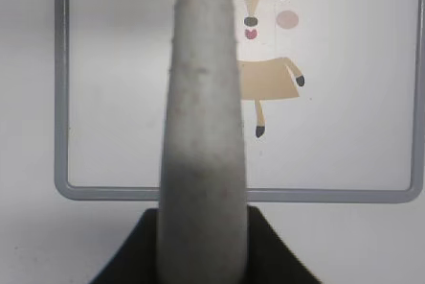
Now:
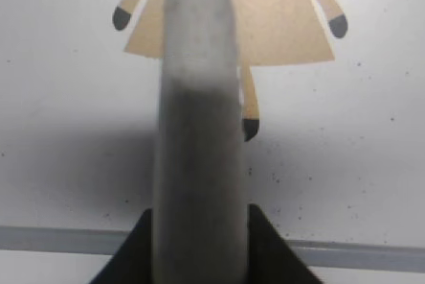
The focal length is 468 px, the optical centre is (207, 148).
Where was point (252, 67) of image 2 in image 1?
[260, 100]
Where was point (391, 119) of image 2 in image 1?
[327, 124]
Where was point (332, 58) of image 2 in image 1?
[298, 95]
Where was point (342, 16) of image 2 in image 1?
[302, 76]
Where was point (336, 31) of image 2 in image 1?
[299, 83]
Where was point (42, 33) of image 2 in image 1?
[153, 84]
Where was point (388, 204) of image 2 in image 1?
[328, 167]
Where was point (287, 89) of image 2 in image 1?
[277, 111]
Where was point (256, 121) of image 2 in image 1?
[263, 127]
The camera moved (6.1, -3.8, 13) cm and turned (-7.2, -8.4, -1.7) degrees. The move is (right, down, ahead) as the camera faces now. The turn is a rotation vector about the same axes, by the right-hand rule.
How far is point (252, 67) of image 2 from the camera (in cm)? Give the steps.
Match in image 1: (260, 100)
Lens distortion: small
Corrected for the turn = (260, 100) rotated by (7.2, 8.4, 1.7) degrees = (336, 40)
Disparity in x = 336 − 252 = 84 px
Pixels from centre = 336 − 207 = 129 px
Depth = (focal length × move right − pixels from centre × move ahead) ÷ disparity = (468 × 6.1 − 129 × 13) ÷ 84 = (2854.8 − 1677) ÷ 84 = 1177.8 ÷ 84 = 14.0 cm
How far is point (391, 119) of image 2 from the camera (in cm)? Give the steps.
Match in image 1: (327, 124)
Lens distortion: small
Corrected for the turn = (327, 124) rotated by (7.2, 8.4, 1.7) degrees = (408, 66)
Disparity in y = 66 − 119 = -53 px
Pixels from centre = 66 − 148 = -82 px
Depth = (focal length × move down − pixels from centre × move ahead) ÷ disparity = (468 × (-3.8) − (-82) × 13) ÷ (-53) = (-1778.4 − (-1066)) ÷ (-53) = -712.4 ÷ (-53) = 13.4 cm
